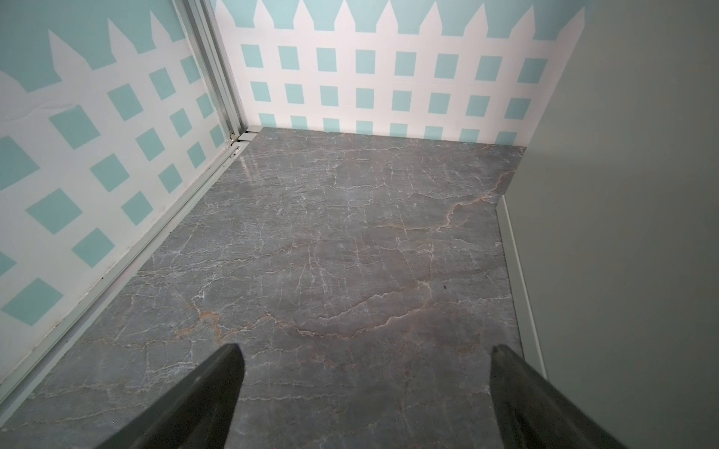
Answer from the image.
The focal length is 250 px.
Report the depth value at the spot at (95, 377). 0.173 meters
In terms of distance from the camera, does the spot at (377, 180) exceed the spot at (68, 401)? yes
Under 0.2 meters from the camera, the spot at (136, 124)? no
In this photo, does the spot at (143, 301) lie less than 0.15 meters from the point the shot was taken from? no
